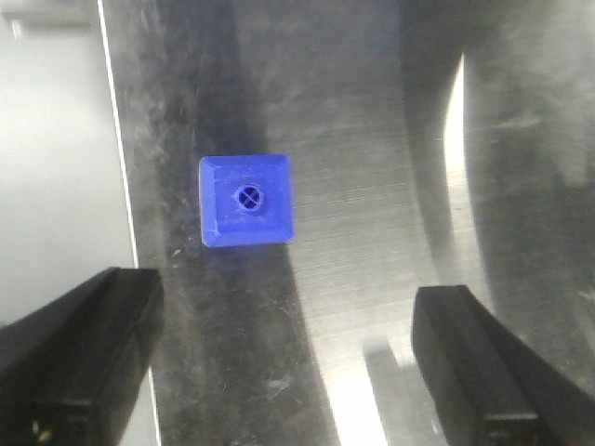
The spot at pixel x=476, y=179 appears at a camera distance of 327 mm.
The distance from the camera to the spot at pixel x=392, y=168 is 315 mm.
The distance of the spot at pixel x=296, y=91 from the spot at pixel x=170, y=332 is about 174 mm.
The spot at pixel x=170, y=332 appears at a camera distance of 282 mm.
